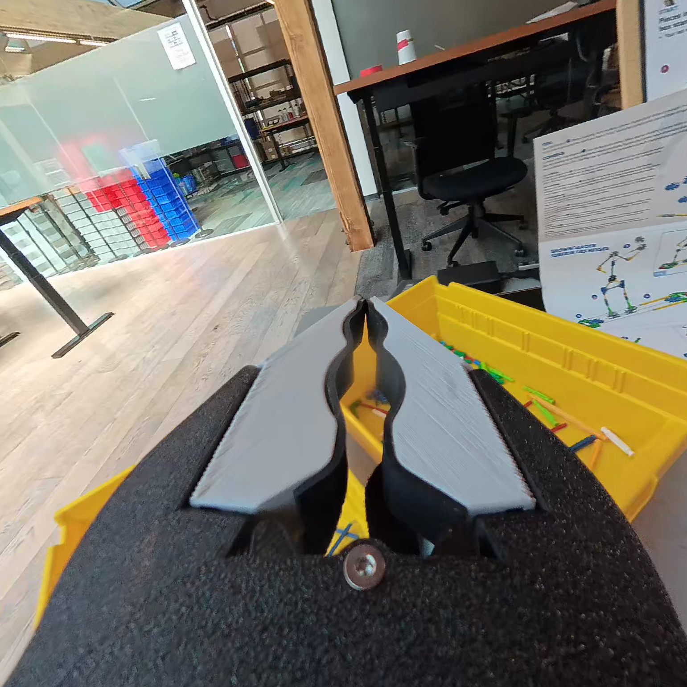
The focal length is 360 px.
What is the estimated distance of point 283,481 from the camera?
0.069 m

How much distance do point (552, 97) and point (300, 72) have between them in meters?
2.063

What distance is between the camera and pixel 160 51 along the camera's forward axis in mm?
3280

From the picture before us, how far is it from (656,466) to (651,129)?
30.7 cm

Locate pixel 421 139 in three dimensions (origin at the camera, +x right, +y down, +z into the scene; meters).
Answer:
(0.442, -1.138, 1.956)

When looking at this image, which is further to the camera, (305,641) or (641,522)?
(641,522)

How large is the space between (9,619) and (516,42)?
8.438 feet

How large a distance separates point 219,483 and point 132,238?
209.85 inches

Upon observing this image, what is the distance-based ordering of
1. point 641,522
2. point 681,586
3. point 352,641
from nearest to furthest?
point 352,641 < point 681,586 < point 641,522

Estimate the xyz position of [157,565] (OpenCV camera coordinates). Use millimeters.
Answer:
(-28, 34, 58)

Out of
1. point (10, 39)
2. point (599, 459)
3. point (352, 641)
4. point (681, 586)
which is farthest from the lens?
point (10, 39)

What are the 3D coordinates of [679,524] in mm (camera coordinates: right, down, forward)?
(257, 138, 256)

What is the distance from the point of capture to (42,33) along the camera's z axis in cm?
338.2

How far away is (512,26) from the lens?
2.864 meters

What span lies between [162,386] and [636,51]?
213.2 centimetres

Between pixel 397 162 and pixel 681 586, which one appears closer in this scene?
pixel 681 586

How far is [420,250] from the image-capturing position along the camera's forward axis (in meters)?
2.416

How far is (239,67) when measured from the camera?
5041mm

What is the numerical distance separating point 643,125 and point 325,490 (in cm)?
44.3

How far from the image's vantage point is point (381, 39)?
306.1 cm

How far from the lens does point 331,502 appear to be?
0.240ft

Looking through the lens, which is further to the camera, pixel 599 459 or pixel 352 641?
pixel 599 459

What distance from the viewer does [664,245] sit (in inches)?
15.66
